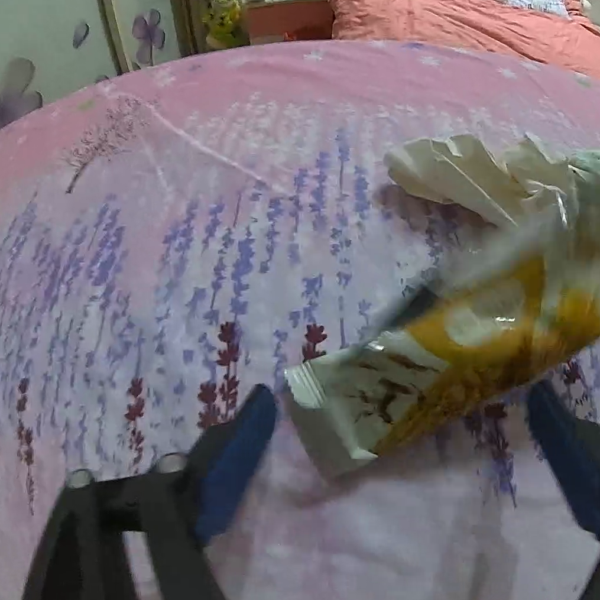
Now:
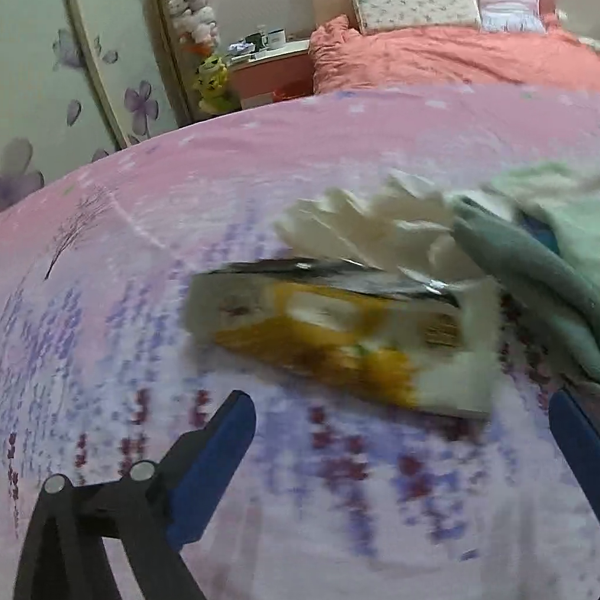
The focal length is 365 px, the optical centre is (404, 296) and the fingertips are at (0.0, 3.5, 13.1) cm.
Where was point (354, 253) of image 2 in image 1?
[489, 204]
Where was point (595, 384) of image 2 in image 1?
out of view
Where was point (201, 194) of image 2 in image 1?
[272, 116]
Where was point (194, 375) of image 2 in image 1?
[304, 307]
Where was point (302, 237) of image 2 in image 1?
[431, 178]
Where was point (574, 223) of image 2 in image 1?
out of view
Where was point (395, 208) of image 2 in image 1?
[529, 168]
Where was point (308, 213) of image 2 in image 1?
[440, 154]
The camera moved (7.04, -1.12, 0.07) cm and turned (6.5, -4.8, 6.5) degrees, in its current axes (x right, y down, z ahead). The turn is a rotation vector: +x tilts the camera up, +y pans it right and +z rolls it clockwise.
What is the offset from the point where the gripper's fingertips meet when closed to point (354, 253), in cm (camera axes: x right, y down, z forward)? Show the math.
Same point in image 1: (489, 204)
Lens distortion: small
Without the rotation = (489, 204) rotated by (-6.5, 4.8, -6.5) degrees = (511, 235)
Disparity in x = 511 − 354 = 157 px
Pixels from centre = 511 − 404 = 107 px
Depth = (focal length × move right − pixels from centre × move ahead) ÷ disparity = (365 × 7.04 − 107 × 0.07) ÷ 157 = (2569.6 − 7.49) ÷ 157 = 2562.11 ÷ 157 = 16.3 cm
Right of the camera = (x − centre x) × depth ÷ focal length = (354 − 404) × 16.3 ÷ 365 = -2.2 cm
Down from the camera = (y − centre y) × depth ÷ focal length = (253 − 296) × 16.3 ÷ 365 = -1.9 cm
Offset = (right, down, depth) − fingertips = (-2.2, -1.9, 16.3) − (0.0, 3.5, 13.1) = (-2.2, -5.4, 3.2) cm
Between the fingers? no
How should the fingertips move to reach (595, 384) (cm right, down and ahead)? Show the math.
Same point in image 1: out of view, so can't triangulate
Estimated depth ≈ 13.2 cm
Right of the camera ≈ 7.9 cm
Down from the camera ≈ 3.6 cm
Offset = (right, down, depth) − fingertips = (7.9, 3.6, 13.2) − (0.0, 3.5, 13.1) = (7.9, 0.1, 0.1) cm
Between the fingers? no
